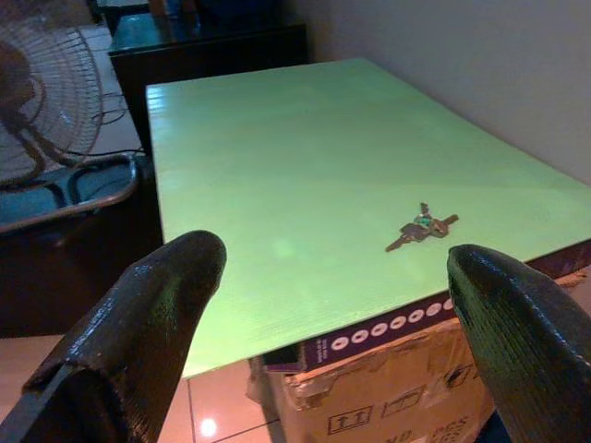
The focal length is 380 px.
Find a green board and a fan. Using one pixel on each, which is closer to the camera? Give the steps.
Green board: pixel (305, 163), depth ≈ 47.5 cm
Fan: pixel (50, 83), depth ≈ 70.9 cm
Depths: 47.5 < 70.9
Answer: green board
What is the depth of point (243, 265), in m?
0.344
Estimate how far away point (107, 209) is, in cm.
81.6
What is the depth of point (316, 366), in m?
0.318
